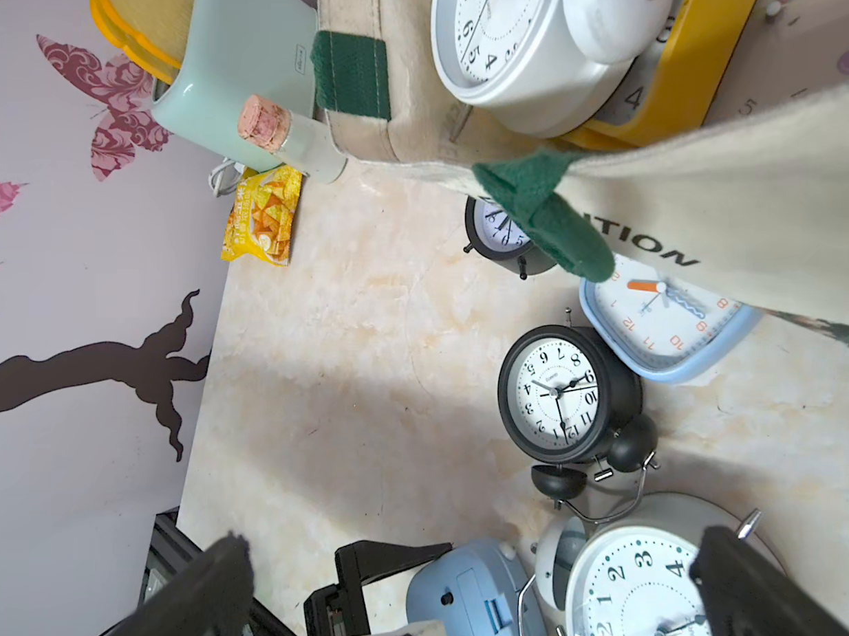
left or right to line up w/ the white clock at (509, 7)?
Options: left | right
right
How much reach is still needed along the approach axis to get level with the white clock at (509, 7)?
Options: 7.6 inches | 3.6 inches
7.6 inches
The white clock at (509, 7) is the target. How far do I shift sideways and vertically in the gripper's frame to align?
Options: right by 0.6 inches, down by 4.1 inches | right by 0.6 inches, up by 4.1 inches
right by 0.6 inches, up by 4.1 inches
